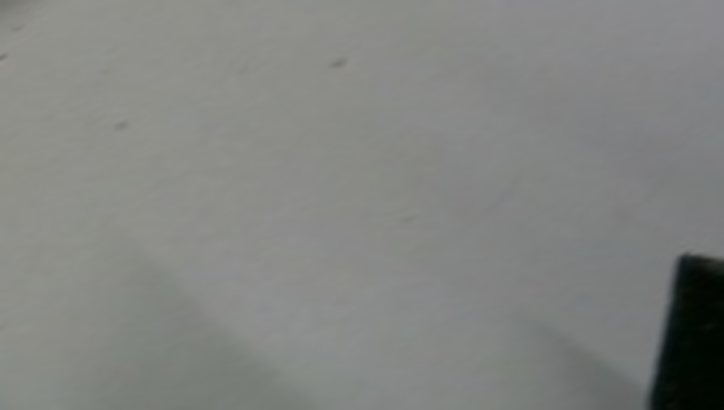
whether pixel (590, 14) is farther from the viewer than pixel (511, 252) yes
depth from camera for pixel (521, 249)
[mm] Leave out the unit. 127
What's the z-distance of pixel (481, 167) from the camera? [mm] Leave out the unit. 136
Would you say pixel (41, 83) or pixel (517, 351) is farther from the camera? pixel (41, 83)
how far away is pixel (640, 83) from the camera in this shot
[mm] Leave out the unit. 146
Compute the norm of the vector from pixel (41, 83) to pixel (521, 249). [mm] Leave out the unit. 105
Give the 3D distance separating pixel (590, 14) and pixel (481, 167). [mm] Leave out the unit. 45
